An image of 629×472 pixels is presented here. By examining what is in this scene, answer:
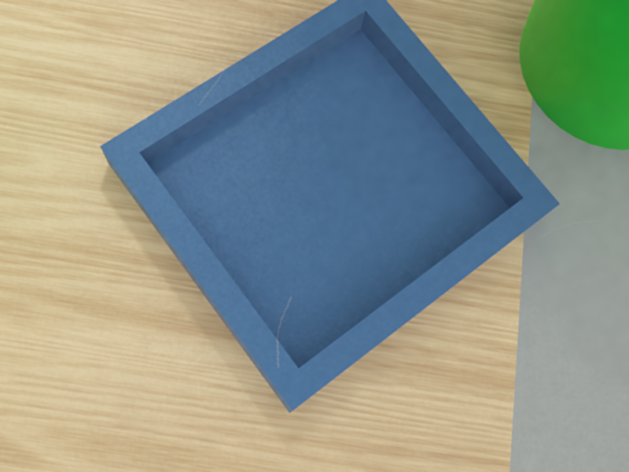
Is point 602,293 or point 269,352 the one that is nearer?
point 269,352

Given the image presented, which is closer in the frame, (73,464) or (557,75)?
(73,464)

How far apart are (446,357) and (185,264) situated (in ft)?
0.265

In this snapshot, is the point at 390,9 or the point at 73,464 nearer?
the point at 73,464

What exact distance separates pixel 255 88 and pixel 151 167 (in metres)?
0.040

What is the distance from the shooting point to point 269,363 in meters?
0.194

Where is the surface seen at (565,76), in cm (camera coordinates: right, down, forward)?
(7.4, -4.7, 21.3)

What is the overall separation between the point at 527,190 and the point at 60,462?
0.153 meters

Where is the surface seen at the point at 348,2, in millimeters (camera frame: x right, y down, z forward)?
(11, -73, 227)

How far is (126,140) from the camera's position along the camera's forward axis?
208 mm

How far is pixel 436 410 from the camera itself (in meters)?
0.208

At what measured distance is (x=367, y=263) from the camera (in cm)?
21.5

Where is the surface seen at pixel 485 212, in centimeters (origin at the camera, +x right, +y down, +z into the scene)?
(5.3, -0.7, 22.4)

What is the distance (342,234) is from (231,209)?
34 mm

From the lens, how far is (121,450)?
19.7 cm

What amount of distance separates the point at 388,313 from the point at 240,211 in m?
0.054

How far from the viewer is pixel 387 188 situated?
0.223m

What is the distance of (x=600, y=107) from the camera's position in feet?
0.694

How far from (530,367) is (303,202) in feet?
0.274

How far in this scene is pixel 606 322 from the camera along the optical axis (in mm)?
221

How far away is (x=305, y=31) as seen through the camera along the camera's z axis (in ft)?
0.731
